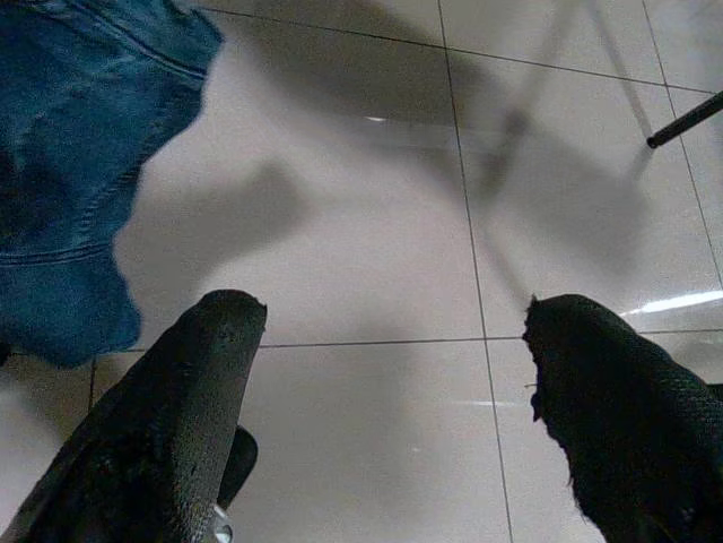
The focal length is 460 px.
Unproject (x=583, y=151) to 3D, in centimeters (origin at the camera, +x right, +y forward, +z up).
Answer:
(45.6, 90.8, 22.9)

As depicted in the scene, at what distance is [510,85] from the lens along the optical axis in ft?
2.969

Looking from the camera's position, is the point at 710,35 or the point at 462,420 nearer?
the point at 462,420

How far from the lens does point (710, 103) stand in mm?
824

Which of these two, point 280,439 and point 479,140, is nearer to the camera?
point 280,439

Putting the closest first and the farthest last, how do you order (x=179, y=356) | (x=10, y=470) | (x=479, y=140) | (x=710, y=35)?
(x=179, y=356), (x=10, y=470), (x=479, y=140), (x=710, y=35)

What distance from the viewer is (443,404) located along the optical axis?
0.679 metres

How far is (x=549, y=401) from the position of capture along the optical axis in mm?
87

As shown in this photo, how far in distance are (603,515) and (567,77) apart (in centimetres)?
105.5

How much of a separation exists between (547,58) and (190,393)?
3.523 ft

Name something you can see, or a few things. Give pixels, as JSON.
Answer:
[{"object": "denim", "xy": [79, 136]}]

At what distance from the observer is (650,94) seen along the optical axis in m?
0.983

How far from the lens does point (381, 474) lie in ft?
2.064

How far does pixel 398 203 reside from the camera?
0.769 m

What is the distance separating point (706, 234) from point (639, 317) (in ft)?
0.877

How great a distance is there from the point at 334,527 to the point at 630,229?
77.0 centimetres

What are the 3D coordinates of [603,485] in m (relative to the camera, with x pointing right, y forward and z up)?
(0.038, 0.069, -0.035)

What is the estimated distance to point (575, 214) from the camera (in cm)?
86.4
